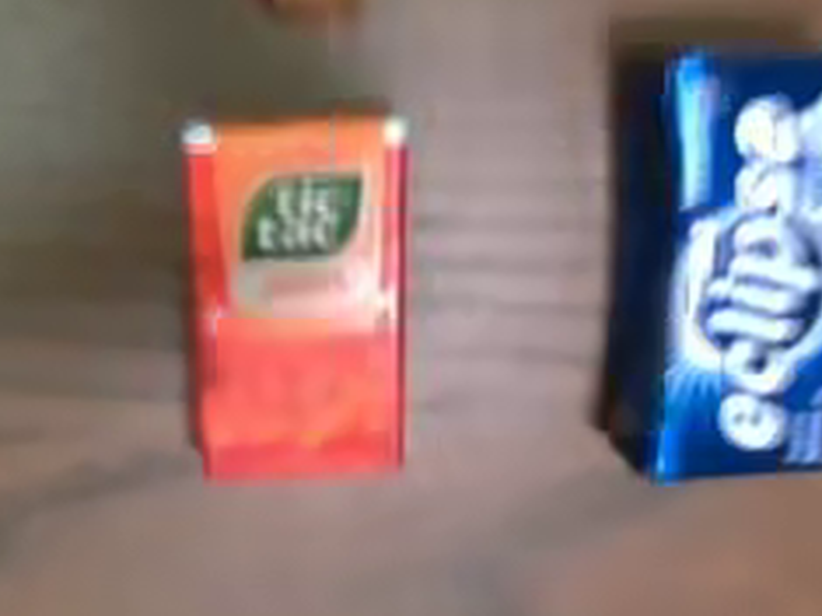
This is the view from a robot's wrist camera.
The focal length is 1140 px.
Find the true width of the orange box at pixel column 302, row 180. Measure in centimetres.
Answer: 3.5 centimetres
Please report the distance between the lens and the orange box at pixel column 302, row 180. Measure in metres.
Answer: 0.188 metres
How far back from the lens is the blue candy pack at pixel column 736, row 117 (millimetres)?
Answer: 186 millimetres
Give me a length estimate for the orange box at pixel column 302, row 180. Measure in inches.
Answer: 2.4 inches
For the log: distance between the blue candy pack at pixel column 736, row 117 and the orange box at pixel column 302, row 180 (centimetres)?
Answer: 7.2 centimetres
